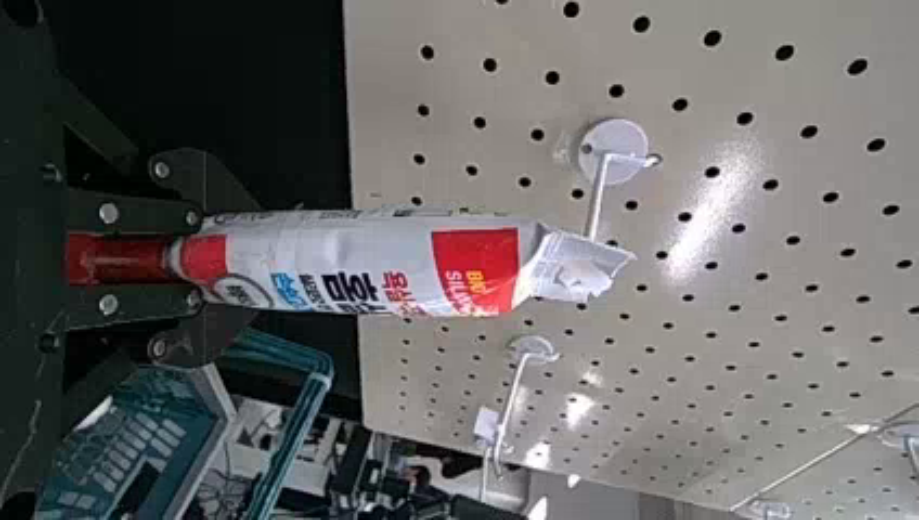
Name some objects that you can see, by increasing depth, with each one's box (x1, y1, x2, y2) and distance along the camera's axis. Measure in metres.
white pegboard hook: [577, 119, 661, 240], 0.227 m
white pegboard: [345, 0, 919, 509], 0.282 m
white pegboard hook: [475, 336, 559, 500], 0.297 m
teal plastic basket: [225, 329, 334, 520], 0.338 m

